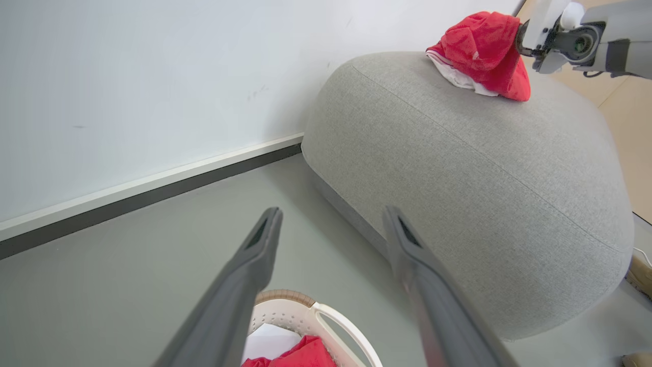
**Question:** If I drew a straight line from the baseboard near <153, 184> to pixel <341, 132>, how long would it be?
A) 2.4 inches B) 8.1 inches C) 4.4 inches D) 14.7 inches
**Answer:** D)

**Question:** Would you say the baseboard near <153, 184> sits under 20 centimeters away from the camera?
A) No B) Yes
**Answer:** A)

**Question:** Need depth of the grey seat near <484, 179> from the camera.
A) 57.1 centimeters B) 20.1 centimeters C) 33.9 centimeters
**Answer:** C)

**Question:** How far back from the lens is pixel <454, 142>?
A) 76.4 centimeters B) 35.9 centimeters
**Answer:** B)

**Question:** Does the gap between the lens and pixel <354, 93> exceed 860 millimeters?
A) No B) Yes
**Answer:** A)

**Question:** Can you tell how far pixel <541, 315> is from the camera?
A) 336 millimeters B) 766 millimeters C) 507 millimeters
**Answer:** A)

